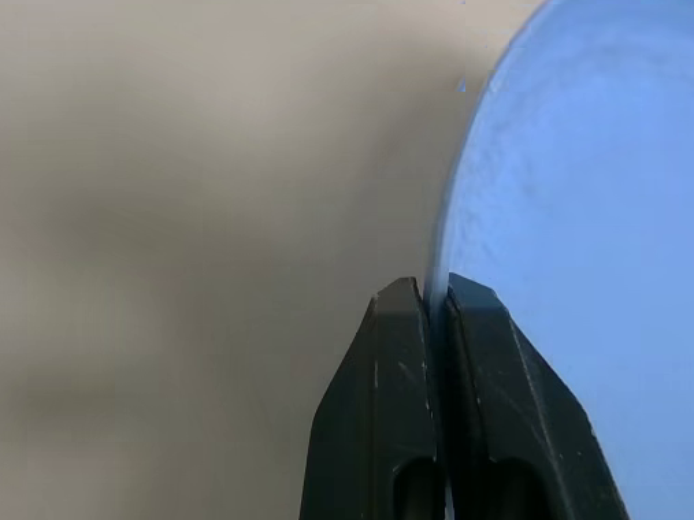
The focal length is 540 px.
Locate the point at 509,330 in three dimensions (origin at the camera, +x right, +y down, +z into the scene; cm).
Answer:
(2.3, 1.0, 7.5)

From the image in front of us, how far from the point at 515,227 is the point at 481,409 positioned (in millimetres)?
64

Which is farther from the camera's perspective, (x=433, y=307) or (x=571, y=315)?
(x=571, y=315)

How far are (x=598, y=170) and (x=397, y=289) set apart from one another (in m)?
0.08

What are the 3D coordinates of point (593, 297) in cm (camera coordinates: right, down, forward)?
(5.9, 0.9, 12.6)

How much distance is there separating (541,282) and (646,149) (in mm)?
57

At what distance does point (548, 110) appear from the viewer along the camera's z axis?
125 millimetres

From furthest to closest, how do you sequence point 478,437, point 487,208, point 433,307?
point 487,208 → point 433,307 → point 478,437

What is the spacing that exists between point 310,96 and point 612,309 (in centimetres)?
10.3

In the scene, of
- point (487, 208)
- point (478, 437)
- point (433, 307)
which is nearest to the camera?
point (478, 437)

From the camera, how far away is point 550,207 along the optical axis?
124mm

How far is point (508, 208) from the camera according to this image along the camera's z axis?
11.8 cm

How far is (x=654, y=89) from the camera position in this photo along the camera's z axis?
0.470ft

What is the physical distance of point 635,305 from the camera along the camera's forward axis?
0.13 metres

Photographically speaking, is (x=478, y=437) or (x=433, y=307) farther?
(x=433, y=307)

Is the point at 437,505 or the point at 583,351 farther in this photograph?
the point at 583,351

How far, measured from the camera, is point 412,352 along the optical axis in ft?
0.23

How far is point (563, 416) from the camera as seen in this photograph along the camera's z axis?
6.5cm

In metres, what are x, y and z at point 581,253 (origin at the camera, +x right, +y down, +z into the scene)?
(0.056, -0.001, 0.126)

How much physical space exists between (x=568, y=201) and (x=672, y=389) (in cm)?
5.6

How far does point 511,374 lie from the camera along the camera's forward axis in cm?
6.8

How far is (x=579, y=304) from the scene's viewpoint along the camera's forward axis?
0.12 m

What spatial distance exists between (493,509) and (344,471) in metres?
0.02
